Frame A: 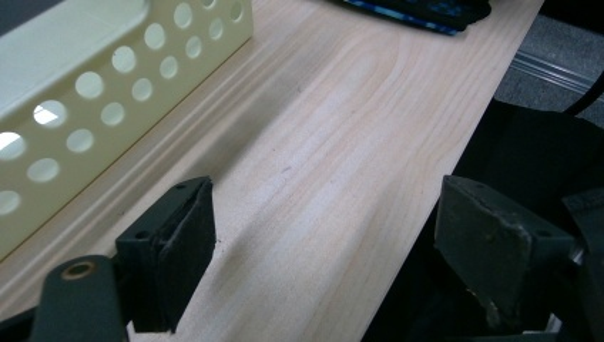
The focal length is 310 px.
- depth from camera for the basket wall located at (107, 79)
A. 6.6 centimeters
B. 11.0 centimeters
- B. 11.0 centimeters
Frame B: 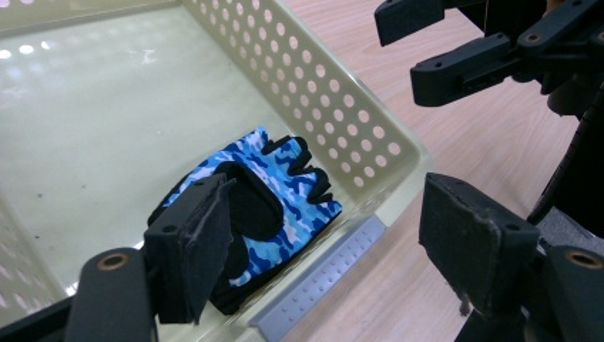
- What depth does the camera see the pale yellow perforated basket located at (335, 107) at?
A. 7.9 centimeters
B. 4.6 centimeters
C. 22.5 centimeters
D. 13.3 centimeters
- C. 22.5 centimeters
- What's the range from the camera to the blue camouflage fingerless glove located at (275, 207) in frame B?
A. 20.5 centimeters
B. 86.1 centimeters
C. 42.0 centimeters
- A. 20.5 centimeters
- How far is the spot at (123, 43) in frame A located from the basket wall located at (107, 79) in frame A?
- 1.4 centimeters
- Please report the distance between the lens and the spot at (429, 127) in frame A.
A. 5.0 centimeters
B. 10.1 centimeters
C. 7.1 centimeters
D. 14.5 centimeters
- D. 14.5 centimeters
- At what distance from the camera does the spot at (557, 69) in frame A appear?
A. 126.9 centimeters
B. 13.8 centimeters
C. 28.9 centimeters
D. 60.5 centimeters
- A. 126.9 centimeters
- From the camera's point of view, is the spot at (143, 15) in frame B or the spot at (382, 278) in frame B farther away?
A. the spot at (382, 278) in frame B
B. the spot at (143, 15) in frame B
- B. the spot at (143, 15) in frame B
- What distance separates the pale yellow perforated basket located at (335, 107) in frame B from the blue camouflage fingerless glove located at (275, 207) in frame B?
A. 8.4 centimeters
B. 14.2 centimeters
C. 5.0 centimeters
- A. 8.4 centimeters
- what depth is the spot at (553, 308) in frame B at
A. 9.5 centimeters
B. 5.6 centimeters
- B. 5.6 centimeters
